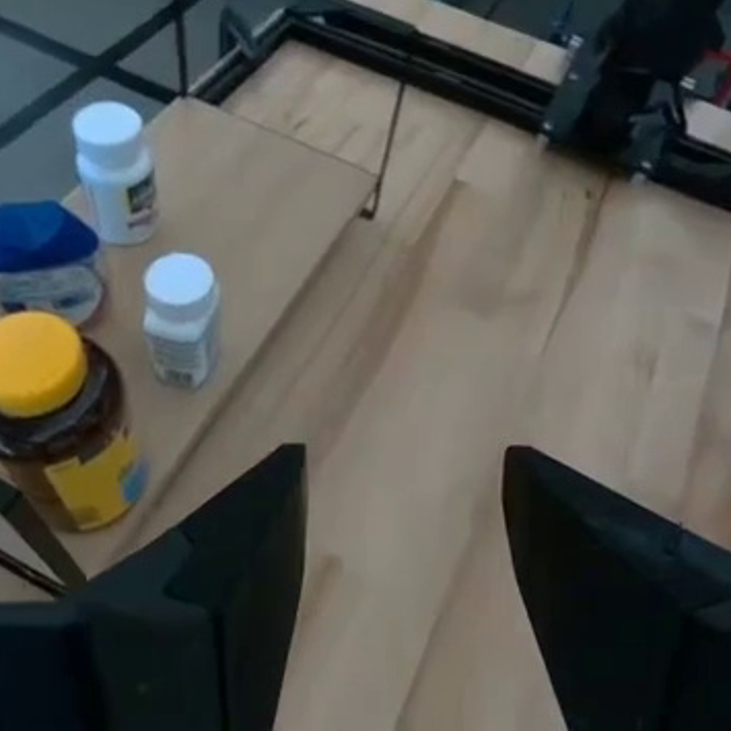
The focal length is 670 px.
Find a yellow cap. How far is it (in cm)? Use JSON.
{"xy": [27, 363], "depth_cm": 28.6}
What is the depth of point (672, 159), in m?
0.697
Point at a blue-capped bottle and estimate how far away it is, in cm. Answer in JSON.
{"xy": [36, 248], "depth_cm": 38.3}
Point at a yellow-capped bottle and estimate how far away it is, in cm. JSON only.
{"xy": [46, 398], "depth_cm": 28.4}
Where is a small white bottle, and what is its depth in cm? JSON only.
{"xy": [114, 161], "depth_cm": 44.2}
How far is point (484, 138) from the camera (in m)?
0.710
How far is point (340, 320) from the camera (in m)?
0.548
